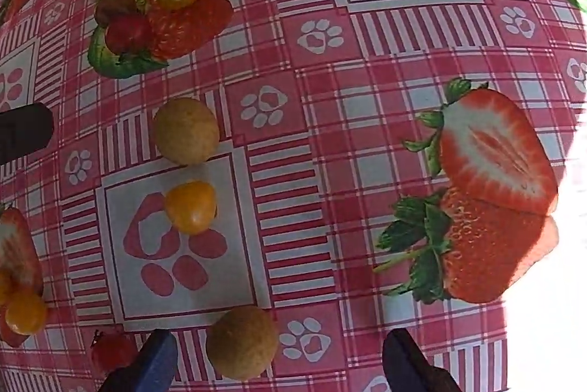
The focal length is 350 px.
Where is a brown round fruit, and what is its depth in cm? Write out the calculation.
Position in the image: (241, 343)
Edges: (216, 370), (269, 317)
Apparent size = sqrt((269 - 216)^2 + (370 - 317)^2) = 75 px
True size: about 2.7 cm
Distance = focal length * true size / apparent size = 350 * 2.7 / 75 = 12.6 cm
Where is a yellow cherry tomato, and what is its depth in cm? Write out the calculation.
Position in the image: (191, 207)
Edges: (190, 181), (190, 234)
Apparent size = 234 - 181 = 53 px
True size: about 2.0 cm
Distance = focal length * true size / apparent size = 350 * 2.0 / 53 = 13.2 cm
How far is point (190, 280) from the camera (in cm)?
14.1
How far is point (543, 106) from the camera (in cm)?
11.0
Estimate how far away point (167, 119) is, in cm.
12.0
